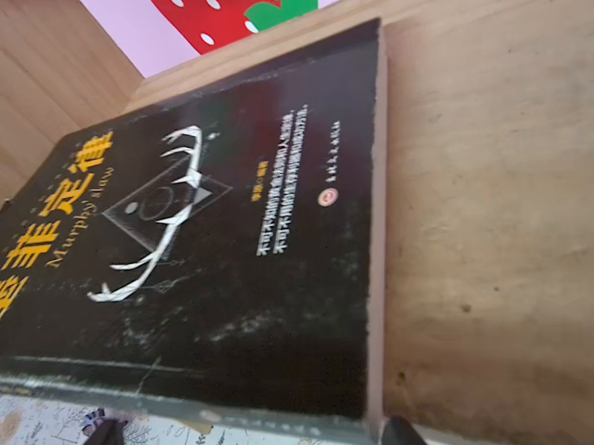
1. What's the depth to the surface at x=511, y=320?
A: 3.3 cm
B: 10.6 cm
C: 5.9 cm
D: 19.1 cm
B
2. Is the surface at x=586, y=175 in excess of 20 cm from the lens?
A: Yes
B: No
B
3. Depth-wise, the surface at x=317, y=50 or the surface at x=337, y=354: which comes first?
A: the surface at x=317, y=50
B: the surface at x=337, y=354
B
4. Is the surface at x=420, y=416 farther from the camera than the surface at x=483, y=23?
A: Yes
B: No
B
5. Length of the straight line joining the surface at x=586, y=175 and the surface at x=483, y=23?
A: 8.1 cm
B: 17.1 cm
A
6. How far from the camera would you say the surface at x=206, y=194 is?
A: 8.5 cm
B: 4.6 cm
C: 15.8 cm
C
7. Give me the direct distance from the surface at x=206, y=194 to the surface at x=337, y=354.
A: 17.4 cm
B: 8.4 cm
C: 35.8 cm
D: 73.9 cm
B
